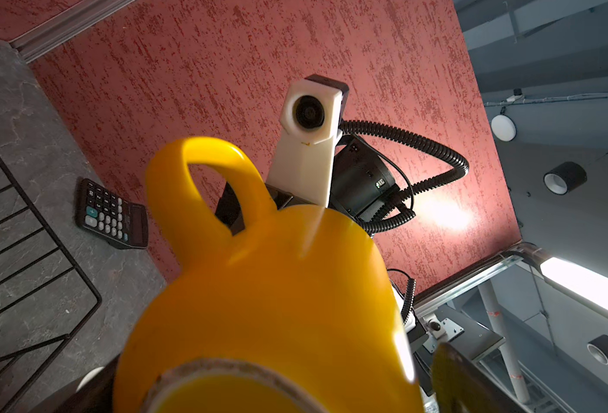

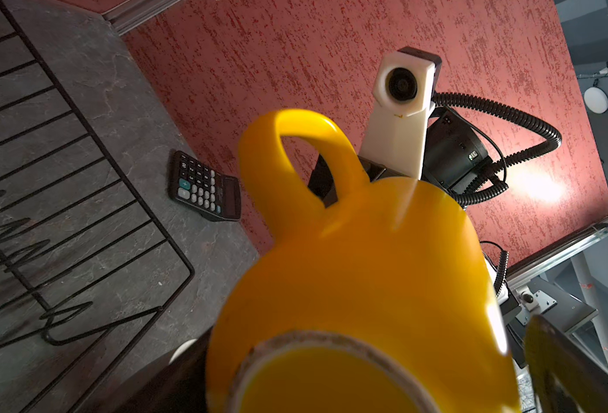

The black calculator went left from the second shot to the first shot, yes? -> Yes
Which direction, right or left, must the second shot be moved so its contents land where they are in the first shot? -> Left
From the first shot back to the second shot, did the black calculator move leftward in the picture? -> No
